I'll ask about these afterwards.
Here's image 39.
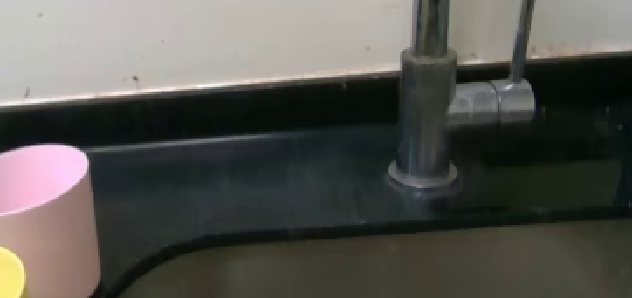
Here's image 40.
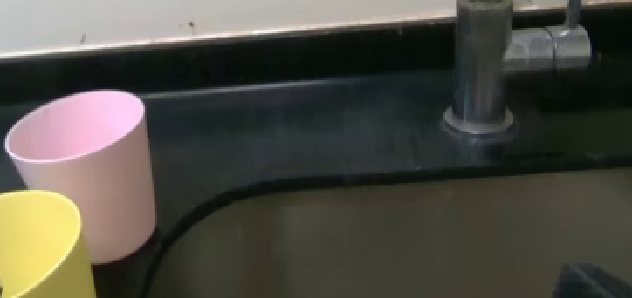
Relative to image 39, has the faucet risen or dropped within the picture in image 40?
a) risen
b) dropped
a
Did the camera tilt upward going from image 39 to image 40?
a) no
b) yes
a
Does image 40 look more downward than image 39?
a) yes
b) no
a
